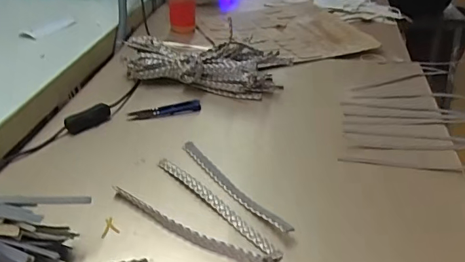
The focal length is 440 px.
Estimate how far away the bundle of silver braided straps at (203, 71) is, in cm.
68.6
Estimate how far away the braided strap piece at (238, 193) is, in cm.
48.4
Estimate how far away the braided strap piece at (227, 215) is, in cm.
46.3
